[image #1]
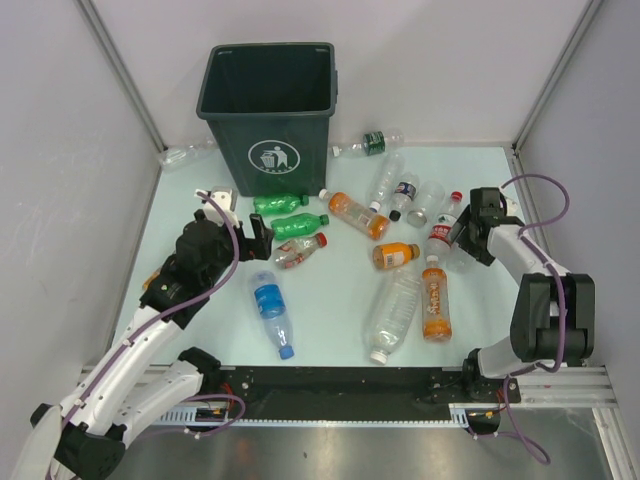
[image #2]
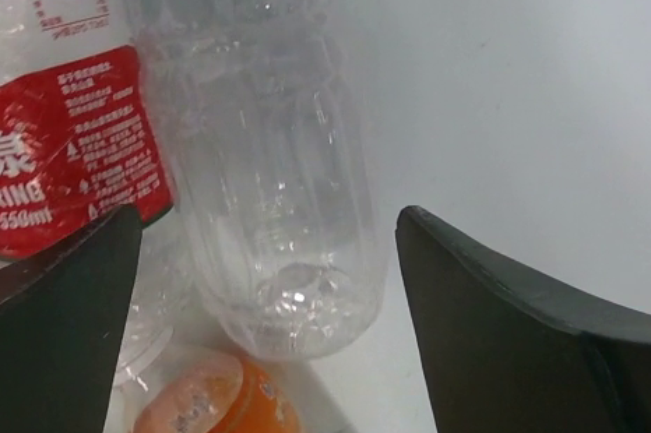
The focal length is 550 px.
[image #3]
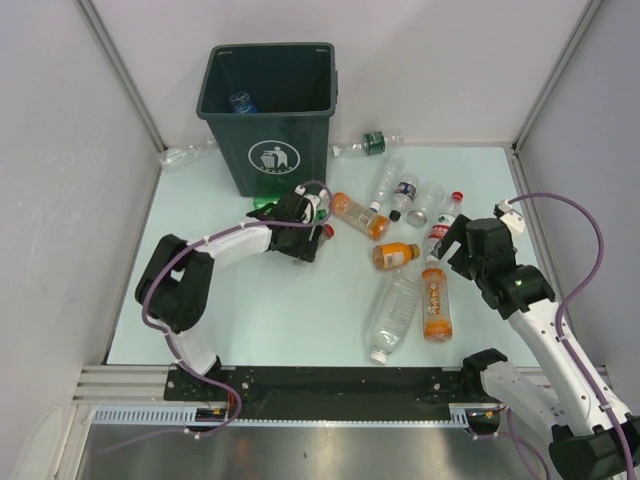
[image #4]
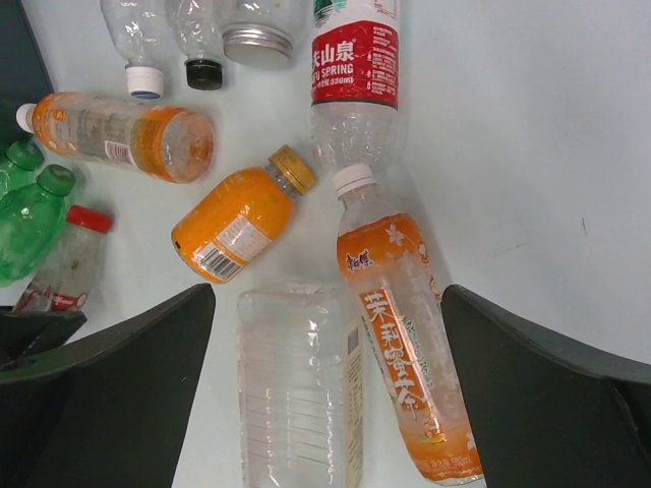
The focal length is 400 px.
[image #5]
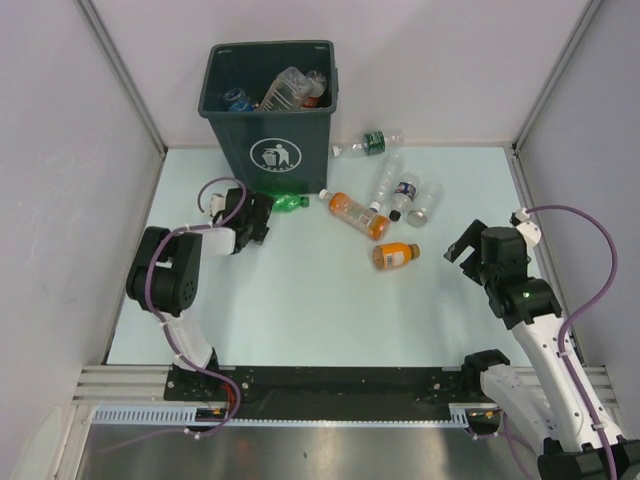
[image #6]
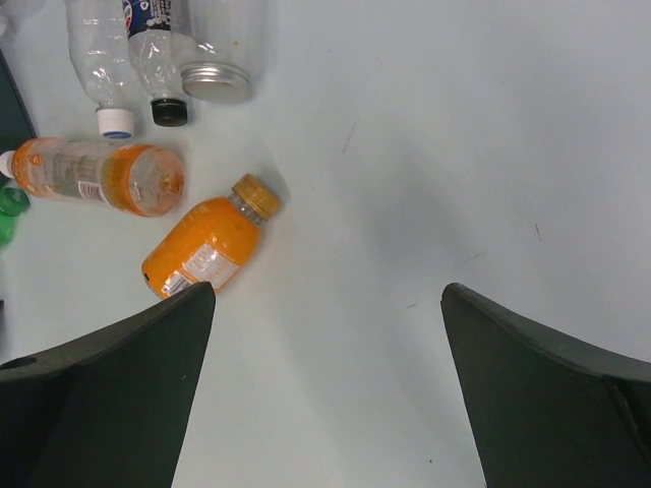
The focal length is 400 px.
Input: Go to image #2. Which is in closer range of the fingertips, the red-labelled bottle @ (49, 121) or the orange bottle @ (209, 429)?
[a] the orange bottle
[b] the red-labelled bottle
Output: b
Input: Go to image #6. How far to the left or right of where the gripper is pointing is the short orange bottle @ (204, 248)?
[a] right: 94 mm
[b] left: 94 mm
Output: b
